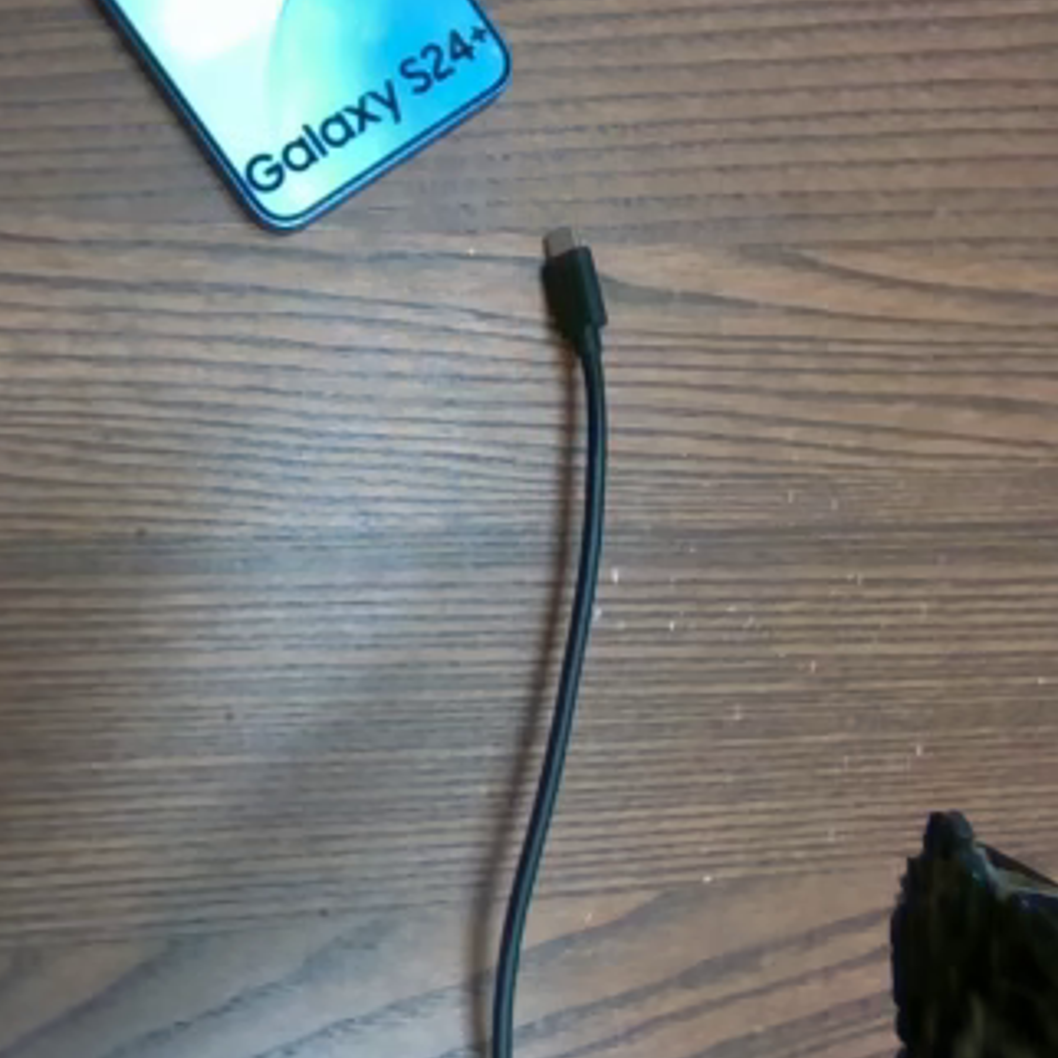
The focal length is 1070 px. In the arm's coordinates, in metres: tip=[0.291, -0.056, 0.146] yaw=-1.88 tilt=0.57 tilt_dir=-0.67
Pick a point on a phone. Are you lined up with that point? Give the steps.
Phone: at (294, 47)
Spot straight below the gripper: (256, 697)
Offset right in the picture ≈ 0.005 m
Offset up in the picture ≈ 0.152 m
Picture right, in the arm's axes = (cos(yaw), sin(yaw)) = (cos(-1.88), sin(-1.88)) = (-0.304, -0.953)
Picture up, in the arm's axes = (-sin(yaw), cos(yaw)) = (0.953, -0.304)
Move = offset right × picture right + offset up × picture up = 0.005 × (-0.304, -0.953) + 0.152 × (0.953, -0.304) = (0.143, -0.051) m
Target = tip + move = (0.291, -0.056) + (0.143, -0.051) = (0.434, -0.107) m
Distance to move = √(0.143² + (-0.051)²) = 0.152 m
Lined up (within 0.02 m)? 0.152 ≥ 0.02, so no
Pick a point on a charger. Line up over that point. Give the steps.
Charger: at (579, 622)
Spot straight below the gripper: (256, 697)
Offset right in the picture ≈ 0.077 m
Offset up in the picture ≈ 0.018 m
Picture right, in the arm's axes = (cos(yaw), sin(yaw)) = (cos(-1.88), sin(-1.88)) = (-0.304, -0.953)
Picture up, in the arm's axes = (-sin(yaw), cos(yaw)) = (0.953, -0.304)
Move = offset right × picture right + offset up × picture up = 0.077 × (-0.304, -0.953) + 0.018 × (0.953, -0.304) = (-0.006, -0.079) m
Target = tip + move = (0.291, -0.056) + (-0.006, -0.079) = (0.285, -0.135) m
Distance to move = √((-0.006)² + (-0.079)²) = 0.079 m
Lined up already (within 0.02 m)? 0.079 ≥ 0.02, so no
